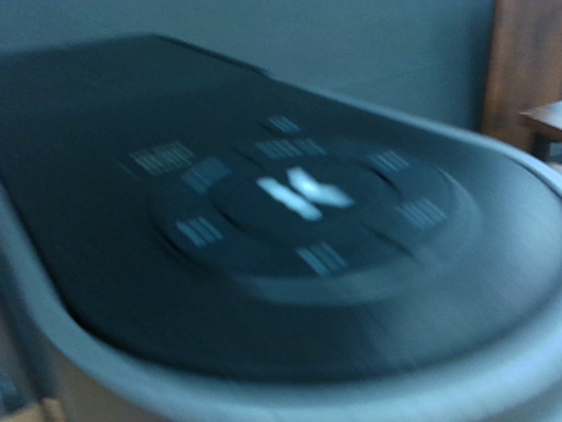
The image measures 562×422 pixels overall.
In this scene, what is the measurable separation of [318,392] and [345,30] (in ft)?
1.886

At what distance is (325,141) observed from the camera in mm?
147

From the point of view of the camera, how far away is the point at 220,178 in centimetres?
12.9

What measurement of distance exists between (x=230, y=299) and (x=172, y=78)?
0.503 ft

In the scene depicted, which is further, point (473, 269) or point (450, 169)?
point (450, 169)

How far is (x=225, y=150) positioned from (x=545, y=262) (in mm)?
83

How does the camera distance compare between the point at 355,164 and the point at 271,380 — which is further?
the point at 355,164

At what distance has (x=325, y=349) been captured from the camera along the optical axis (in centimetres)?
7.8

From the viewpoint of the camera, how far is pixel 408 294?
0.089m

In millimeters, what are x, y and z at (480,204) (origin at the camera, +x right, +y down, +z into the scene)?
(41, -1, 117)

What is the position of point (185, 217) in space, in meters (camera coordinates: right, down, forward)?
(-0.022, 0.001, 0.113)

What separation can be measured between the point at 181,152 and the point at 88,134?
1.44 inches

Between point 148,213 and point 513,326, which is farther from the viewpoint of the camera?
point 148,213

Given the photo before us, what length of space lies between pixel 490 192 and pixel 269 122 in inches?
2.84

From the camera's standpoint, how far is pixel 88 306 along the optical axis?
90 mm

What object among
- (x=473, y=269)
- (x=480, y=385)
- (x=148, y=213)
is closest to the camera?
(x=480, y=385)

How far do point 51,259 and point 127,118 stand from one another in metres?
0.084

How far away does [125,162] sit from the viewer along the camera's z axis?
0.471 feet

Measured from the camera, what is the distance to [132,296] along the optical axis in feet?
0.299

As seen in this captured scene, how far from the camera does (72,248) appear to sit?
0.106m

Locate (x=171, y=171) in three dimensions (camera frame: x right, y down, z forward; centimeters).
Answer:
(-3.0, -1.0, 13.7)

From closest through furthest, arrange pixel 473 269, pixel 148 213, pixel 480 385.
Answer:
pixel 480 385 → pixel 473 269 → pixel 148 213

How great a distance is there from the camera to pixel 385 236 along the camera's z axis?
103 mm
